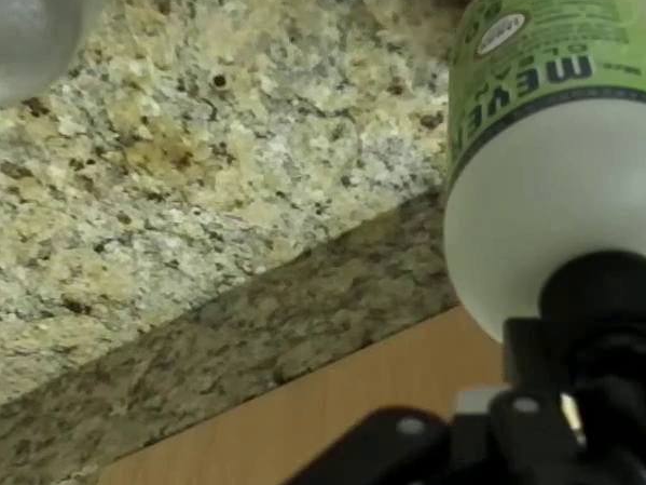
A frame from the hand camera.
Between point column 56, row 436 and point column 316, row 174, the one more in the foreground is point column 316, row 174.
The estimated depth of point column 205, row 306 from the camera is 41.8 cm.
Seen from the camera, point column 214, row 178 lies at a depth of 36.8 cm.
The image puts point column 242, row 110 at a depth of 34.4 cm.
